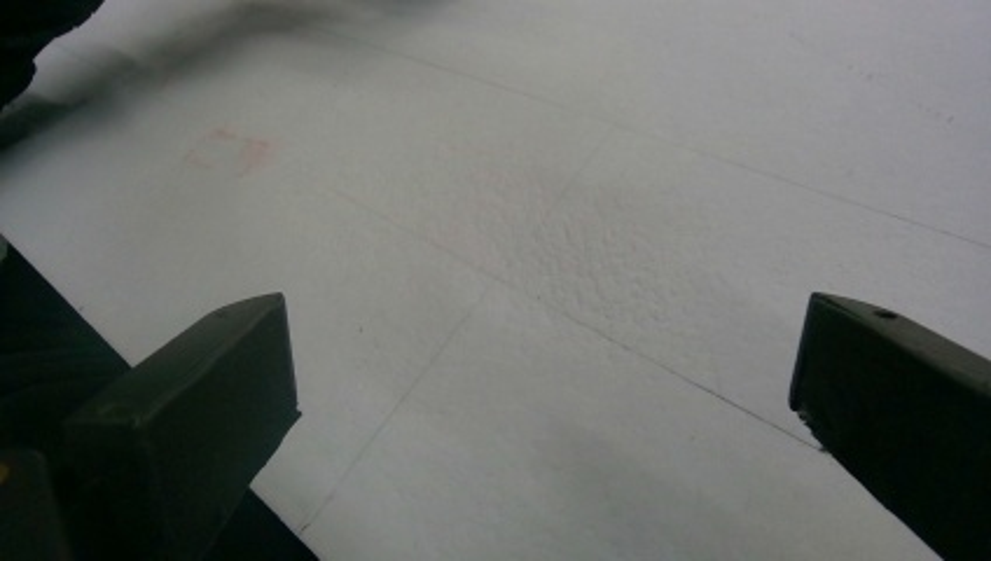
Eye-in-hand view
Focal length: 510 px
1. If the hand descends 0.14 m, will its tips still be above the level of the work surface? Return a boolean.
false
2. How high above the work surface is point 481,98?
0.000 m
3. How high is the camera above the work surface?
0.166 m
